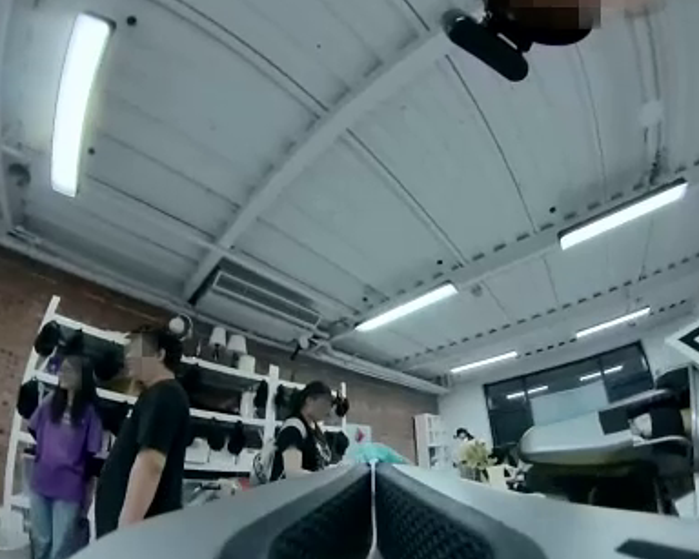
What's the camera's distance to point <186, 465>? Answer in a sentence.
The distance between the lens and point <186, 465> is 1.62 m.
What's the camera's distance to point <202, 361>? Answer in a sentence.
The distance between the lens and point <202, 361> is 2.16 m.
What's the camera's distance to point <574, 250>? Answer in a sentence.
The distance between the lens and point <574, 250> is 2.51 m.
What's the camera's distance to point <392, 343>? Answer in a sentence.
The distance between the lens and point <392, 343> is 4.50 m.
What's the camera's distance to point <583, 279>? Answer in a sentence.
The distance between the lens and point <583, 279> is 2.93 m.
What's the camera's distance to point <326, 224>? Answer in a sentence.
The distance between the lens and point <326, 224> is 2.41 m.
